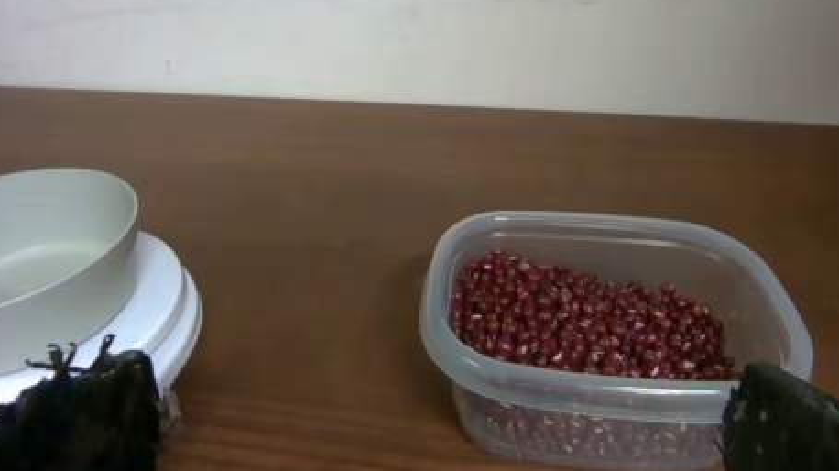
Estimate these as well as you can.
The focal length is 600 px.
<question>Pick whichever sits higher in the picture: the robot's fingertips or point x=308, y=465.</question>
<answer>The robot's fingertips are higher in the picture.</answer>
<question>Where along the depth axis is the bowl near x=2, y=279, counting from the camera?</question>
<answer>It's roughly 31.2cm from the lens.</answer>
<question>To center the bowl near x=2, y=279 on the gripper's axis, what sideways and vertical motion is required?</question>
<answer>The gripper should go 23.9cm left and 11.1cm down.</answer>
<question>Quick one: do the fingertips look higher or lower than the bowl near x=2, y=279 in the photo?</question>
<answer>The fingertips are lower in the photo.</answer>
